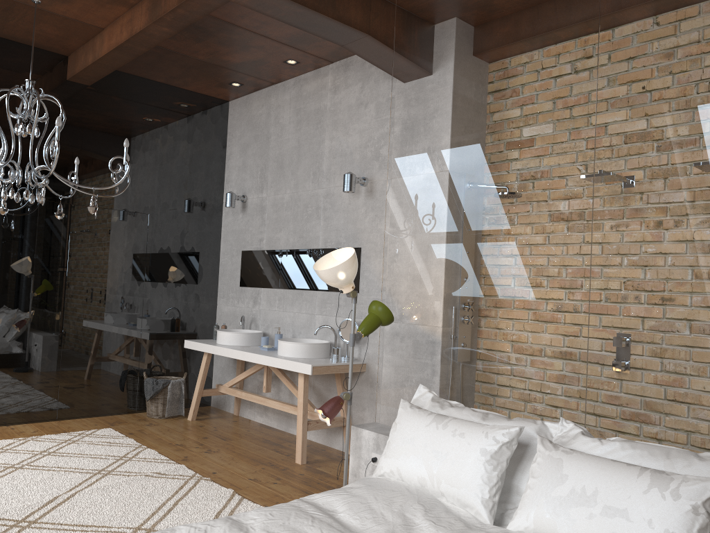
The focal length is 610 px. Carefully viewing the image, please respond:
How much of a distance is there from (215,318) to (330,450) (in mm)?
2303

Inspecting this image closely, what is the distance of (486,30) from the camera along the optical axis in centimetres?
350

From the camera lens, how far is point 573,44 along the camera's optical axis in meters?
3.09

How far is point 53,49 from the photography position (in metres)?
5.55

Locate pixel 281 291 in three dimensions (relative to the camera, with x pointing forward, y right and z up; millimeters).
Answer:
(5872, -699, -235)

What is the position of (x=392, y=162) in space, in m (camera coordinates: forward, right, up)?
(3.99, 0.25, 0.68)

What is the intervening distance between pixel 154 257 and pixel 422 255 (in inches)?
138

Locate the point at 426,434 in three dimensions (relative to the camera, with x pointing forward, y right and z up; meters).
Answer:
(2.90, 0.34, -0.79)

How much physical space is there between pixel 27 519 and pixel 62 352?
260cm

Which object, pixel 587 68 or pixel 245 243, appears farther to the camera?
pixel 245 243

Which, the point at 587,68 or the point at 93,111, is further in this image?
the point at 93,111

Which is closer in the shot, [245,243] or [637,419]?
[637,419]

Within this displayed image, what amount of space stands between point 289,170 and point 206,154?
1.26m

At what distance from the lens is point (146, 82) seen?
620 centimetres

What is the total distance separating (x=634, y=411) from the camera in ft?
9.03

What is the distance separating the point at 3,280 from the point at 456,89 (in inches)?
165

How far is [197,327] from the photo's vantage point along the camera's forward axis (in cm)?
660

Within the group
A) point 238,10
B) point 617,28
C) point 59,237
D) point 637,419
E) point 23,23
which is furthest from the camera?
point 59,237

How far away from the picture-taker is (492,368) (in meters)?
3.32

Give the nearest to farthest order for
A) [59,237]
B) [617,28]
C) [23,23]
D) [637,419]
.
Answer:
[637,419] < [617,28] < [23,23] < [59,237]

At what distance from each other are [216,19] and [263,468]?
3412 mm

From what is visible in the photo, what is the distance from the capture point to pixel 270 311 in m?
6.00

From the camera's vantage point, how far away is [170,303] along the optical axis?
638cm
